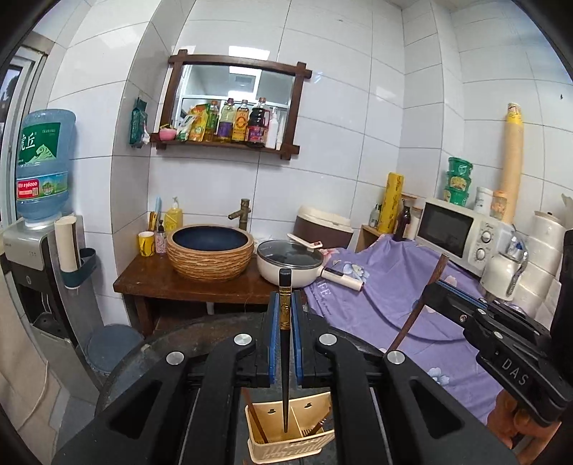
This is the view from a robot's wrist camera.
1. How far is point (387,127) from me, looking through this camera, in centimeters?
117.6 centimeters from the camera.
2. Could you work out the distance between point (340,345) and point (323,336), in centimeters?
That's roughly 0.8 centimeters.
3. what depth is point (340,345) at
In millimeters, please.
It's about 73 millimeters away.
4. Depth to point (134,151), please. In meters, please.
Close to 0.739 meters.
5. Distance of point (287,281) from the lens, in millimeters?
114 millimeters from the camera.
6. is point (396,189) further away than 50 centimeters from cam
Yes
